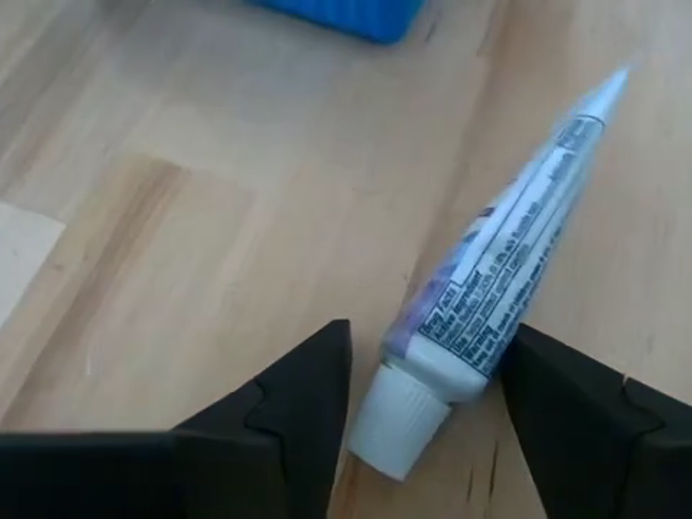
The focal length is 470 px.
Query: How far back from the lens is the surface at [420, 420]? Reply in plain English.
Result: Somewhere near 9 cm.
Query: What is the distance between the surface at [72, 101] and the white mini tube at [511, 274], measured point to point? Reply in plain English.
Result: approx 14 cm
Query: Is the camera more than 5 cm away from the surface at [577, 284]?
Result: Yes.
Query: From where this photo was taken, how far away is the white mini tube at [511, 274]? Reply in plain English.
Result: Somewhere near 9 cm.
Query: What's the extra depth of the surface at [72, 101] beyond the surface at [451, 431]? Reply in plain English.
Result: 4 cm.
